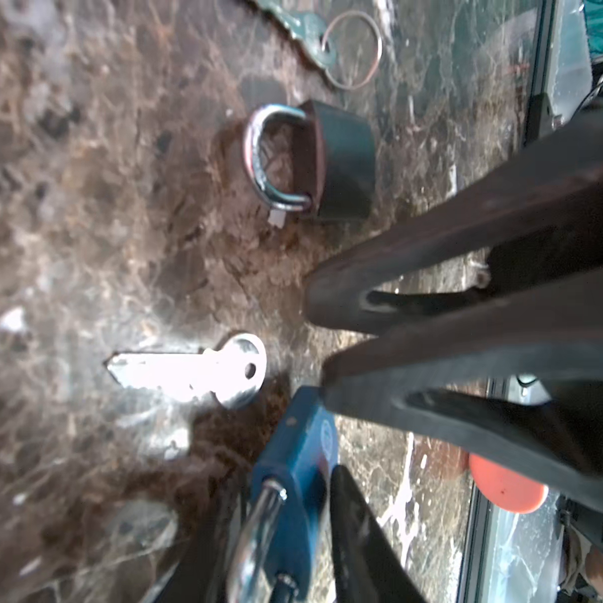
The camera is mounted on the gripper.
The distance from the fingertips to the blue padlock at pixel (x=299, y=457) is two centimetres.
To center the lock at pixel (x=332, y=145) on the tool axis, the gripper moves two centimetres to the right and eight centimetres up.
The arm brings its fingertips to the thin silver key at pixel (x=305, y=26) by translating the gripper one centimetre to the right, eleven centimetres up and six centimetres forward.
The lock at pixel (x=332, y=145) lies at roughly ten centimetres from the camera.
